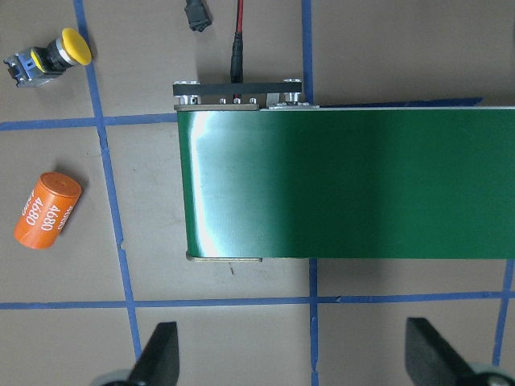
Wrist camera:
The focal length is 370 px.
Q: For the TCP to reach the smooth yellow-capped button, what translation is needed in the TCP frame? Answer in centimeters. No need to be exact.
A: Shift 20 centimetres to the left, 18 centimetres up and 24 centimetres forward.
